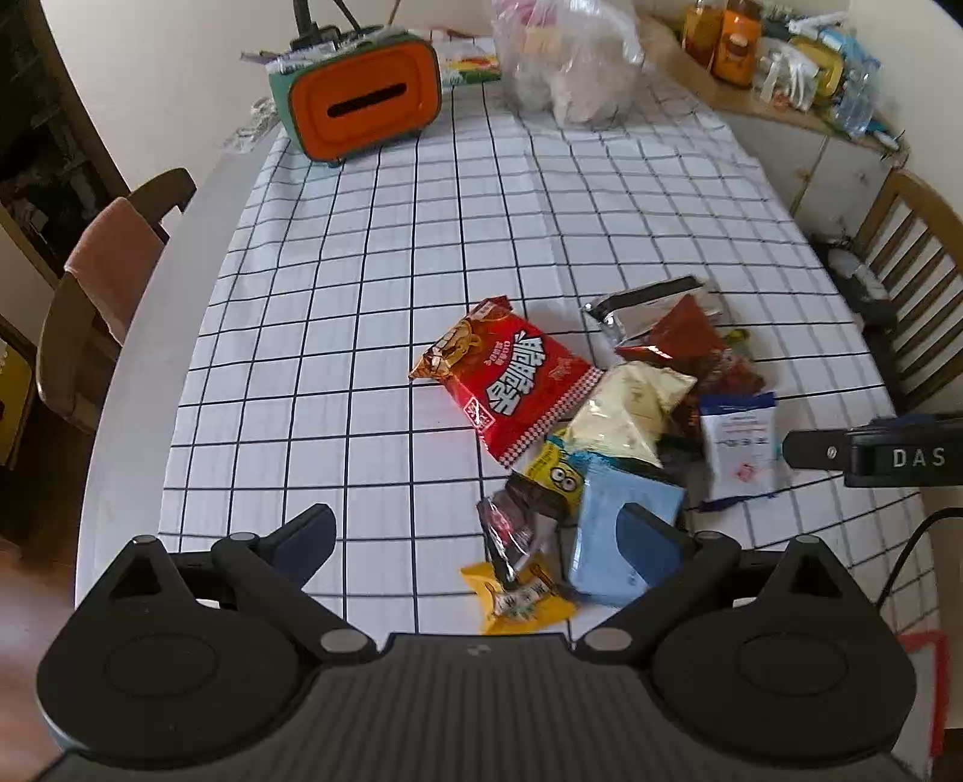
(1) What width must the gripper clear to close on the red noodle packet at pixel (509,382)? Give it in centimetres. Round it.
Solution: Around 10 centimetres
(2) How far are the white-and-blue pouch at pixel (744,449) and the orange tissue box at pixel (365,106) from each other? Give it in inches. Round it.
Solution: Around 21 inches
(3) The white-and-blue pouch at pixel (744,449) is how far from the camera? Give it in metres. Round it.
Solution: Around 0.27 metres
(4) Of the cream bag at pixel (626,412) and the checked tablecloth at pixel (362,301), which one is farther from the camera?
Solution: The checked tablecloth
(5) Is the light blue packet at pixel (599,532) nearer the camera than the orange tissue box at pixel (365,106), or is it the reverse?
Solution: The light blue packet
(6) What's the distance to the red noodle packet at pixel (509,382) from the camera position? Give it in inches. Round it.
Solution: Around 12 inches
